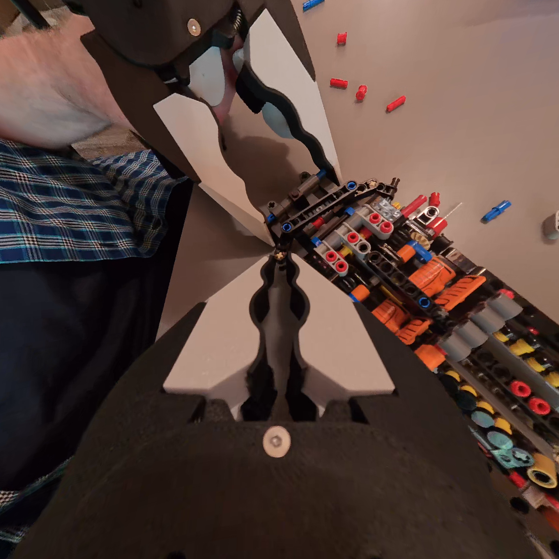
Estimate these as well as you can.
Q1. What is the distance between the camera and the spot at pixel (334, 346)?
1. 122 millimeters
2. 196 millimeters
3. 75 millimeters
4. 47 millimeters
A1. 3

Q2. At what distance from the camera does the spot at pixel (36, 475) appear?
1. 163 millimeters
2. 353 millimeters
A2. 1

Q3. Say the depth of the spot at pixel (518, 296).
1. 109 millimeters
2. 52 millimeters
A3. 1

